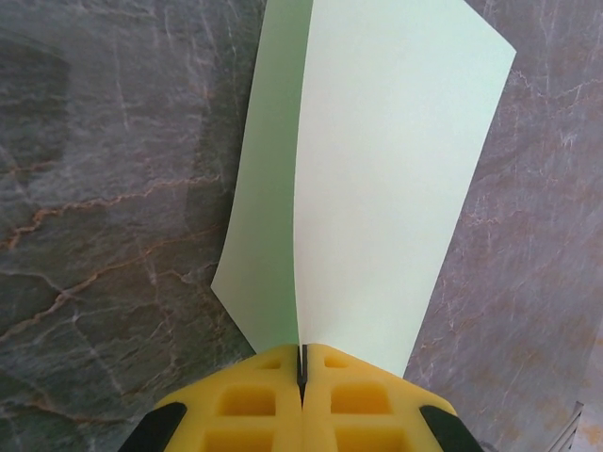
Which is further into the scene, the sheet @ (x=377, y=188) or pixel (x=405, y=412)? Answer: the sheet @ (x=377, y=188)
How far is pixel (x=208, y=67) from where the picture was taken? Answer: 79 millimetres
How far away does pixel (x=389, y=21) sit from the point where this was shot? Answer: 111 millimetres
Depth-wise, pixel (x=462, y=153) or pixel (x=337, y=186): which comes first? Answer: pixel (x=337, y=186)
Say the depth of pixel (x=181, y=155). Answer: 79 millimetres
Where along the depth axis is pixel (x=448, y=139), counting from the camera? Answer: 146 millimetres
